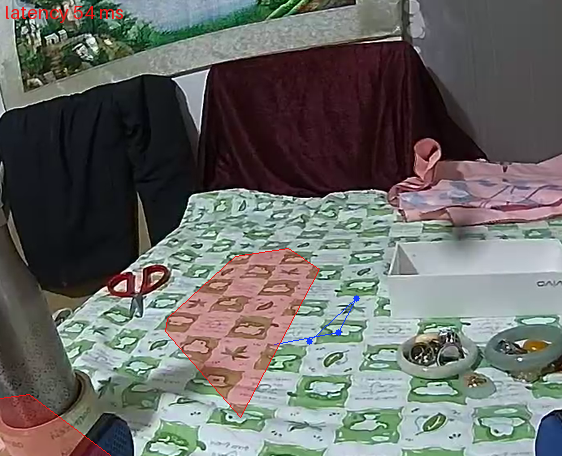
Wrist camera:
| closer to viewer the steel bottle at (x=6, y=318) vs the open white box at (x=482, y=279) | the steel bottle |
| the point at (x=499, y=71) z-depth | 100.0 centimeters |
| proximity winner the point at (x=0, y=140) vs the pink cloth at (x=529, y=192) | the pink cloth at (x=529, y=192) |
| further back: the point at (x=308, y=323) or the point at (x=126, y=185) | the point at (x=126, y=185) |
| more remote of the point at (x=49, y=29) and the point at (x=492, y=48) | the point at (x=49, y=29) |
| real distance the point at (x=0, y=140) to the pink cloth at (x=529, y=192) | 118.7 centimeters |
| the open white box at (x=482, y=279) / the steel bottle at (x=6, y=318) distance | 39.9 centimeters |
